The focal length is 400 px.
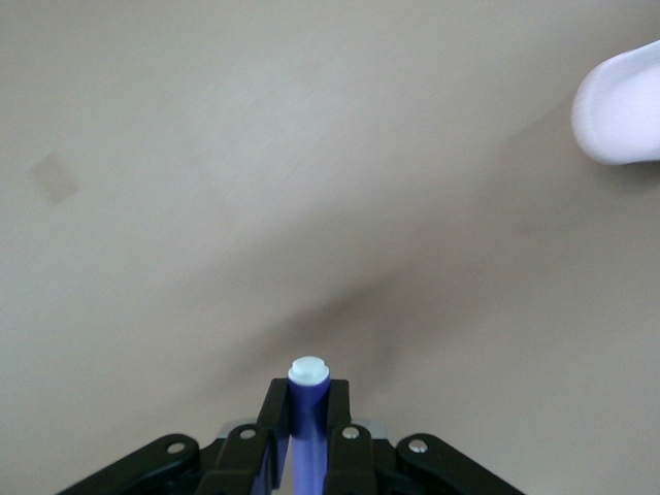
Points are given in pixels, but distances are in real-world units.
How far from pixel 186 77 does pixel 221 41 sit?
0.03 m

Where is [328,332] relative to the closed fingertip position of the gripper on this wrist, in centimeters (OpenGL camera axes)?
(0.7, 0.0, -14.5)

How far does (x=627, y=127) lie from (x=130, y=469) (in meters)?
0.33

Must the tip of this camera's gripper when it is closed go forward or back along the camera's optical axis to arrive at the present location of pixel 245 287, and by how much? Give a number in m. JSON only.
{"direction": "forward", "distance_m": 0.135}

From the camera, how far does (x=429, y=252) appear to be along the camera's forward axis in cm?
30.4

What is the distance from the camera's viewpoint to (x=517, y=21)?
279mm

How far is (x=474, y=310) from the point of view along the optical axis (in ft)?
1.03

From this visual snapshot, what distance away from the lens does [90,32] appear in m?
0.26

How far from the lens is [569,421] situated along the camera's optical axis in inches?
13.33

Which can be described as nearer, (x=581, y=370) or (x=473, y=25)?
(x=473, y=25)

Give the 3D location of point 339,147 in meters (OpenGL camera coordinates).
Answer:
(0.005, 0.074, -0.286)

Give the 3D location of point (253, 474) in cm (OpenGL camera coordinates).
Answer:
(-1.9, -5.3, -9.5)

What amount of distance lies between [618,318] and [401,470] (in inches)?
12.07

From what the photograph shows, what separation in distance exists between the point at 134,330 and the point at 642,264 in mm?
402

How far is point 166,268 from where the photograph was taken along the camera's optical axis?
11.50 inches

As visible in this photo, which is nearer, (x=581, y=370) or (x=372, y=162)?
(x=372, y=162)

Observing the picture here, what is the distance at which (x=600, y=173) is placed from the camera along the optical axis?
0.30 meters

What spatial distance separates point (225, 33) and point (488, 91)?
188 mm

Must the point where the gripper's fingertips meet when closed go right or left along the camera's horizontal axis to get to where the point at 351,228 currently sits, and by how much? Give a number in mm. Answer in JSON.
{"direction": "right", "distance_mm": 24}

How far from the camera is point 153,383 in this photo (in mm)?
307

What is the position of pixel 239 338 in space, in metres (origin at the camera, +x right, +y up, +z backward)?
(-0.071, -0.066, -0.305)

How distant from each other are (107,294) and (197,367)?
0.09 m

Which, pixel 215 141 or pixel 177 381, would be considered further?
pixel 177 381

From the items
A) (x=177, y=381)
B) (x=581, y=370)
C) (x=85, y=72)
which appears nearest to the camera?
(x=85, y=72)

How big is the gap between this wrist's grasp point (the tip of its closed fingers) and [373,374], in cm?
16.4

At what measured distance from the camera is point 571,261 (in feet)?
1.03

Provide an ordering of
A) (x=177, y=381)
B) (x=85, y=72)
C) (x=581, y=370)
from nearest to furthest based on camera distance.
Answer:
(x=85, y=72) → (x=177, y=381) → (x=581, y=370)
